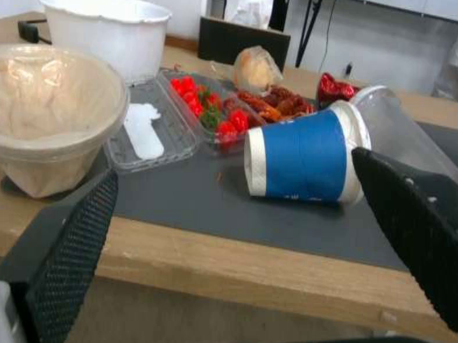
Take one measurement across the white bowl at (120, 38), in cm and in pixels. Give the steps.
Physical size ≈ 18.0 cm
Edge pixels: (48, 23), (162, 48)
Size in the image = √((162 - 48)² + (48 - 23)²) = 117 px
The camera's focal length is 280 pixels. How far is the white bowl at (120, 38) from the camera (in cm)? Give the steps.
Depth = focal length · physical size / size in the image = 280 · 18.0 / 117 = 43.1 cm
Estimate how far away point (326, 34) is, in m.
2.800
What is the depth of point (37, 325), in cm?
6.9
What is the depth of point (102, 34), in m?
0.419
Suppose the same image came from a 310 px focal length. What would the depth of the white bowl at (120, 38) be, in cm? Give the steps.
Depth = focal length · physical size / size in the image = 310 · 18.0 / 117 = 47.7 cm
